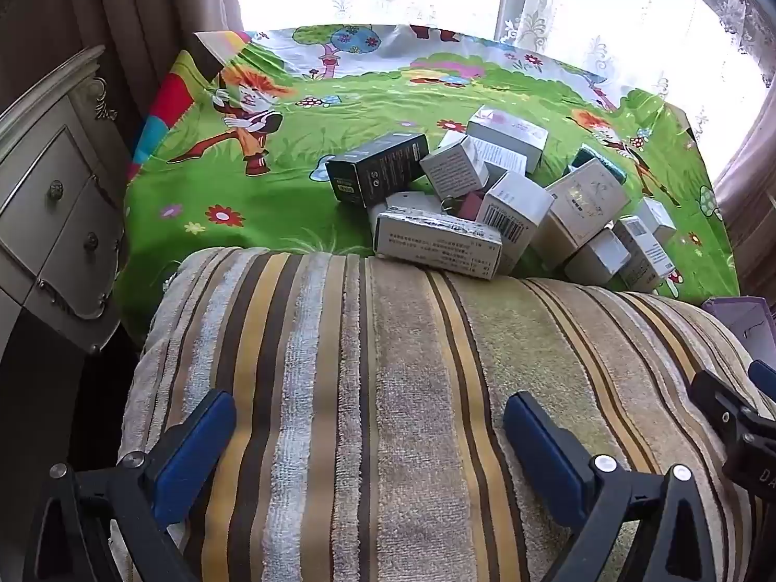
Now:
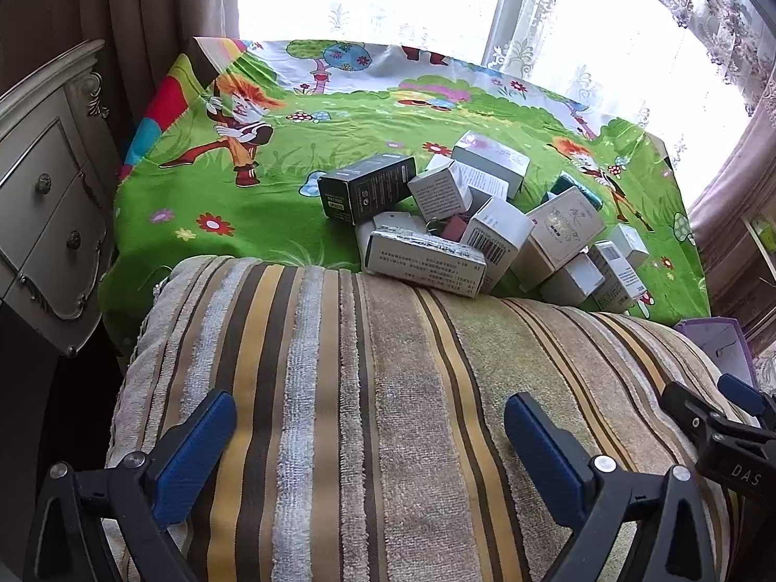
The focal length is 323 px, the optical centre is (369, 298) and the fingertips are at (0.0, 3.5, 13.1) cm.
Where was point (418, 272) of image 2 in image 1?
[430, 254]
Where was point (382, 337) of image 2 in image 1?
[386, 327]
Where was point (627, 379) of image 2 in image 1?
[655, 368]
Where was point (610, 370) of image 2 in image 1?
[637, 357]
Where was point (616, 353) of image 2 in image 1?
[643, 338]
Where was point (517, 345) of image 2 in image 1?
[534, 334]
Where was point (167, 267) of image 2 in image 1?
[177, 262]
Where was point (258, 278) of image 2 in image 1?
[261, 269]
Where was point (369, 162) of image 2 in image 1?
[378, 142]
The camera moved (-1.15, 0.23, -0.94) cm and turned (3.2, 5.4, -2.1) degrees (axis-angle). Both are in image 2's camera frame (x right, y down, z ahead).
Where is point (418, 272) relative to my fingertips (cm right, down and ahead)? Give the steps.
Match in image 1: (430, 254)
Lens distortion: small
With the camera's turn undone = (430, 254) rotated by (-3.2, -5.4, 2.1) degrees = (400, 274)
Parallax in x = 400 − 418 = -18 px
Pixels from centre = 400 − 369 = 31 px
Depth = (focal length × move right − pixels from centre × move ahead) / parallax = (323 × (-1.15) − 31 × (-0.94)) / (-18) = (-371.45 − (-29.14)) / (-18) = -342.31 / (-18) = 19.0 cm
Right of the camera = (x − centre x) × depth / focal length = (418 − 369) × 19.0 / 323 = 2.9 cm
Down from the camera = (y − centre y) × depth / focal length = (272 − 298) × 19.0 / 323 = -1.5 cm
From the fingertips = (right, down, depth) − fingertips = (2.9, -1.5, 19.0) − (0.0, 3.5, 13.1) = (2.9, -5.0, 5.9) cm
Would the fingertips close on that exact spot? no
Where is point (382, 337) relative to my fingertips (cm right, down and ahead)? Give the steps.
Match in image 1: (386, 327)
Lens distortion: small
With the camera's turn undone = (386, 327) rotated by (-3.2, -5.4, 2.1) degrees = (354, 345)
Parallax in x = 354 − 382 = -28 px
Pixels from centre = 354 − 369 = -15 px
Depth = (focal length × move right − pixels from centre × move ahead) / parallax = (323 × (-1.15) − (-15) × (-0.94)) / (-28) = (-371.45 − 14.1) / (-28) = -385.55 / (-28) = 13.8 cm
Right of the camera = (x − centre x) × depth / focal length = (382 − 369) × 13.8 / 323 = 0.6 cm
Down from the camera = (y − centre y) × depth / focal length = (337 − 298) × 13.8 / 323 = 1.7 cm
From the fingertips = (right, down, depth) − fingertips = (0.6, 1.7, 13.8) − (0.0, 3.5, 13.1) = (0.6, -1.8, 0.7) cm
Would the fingertips close on that exact spot? maybe
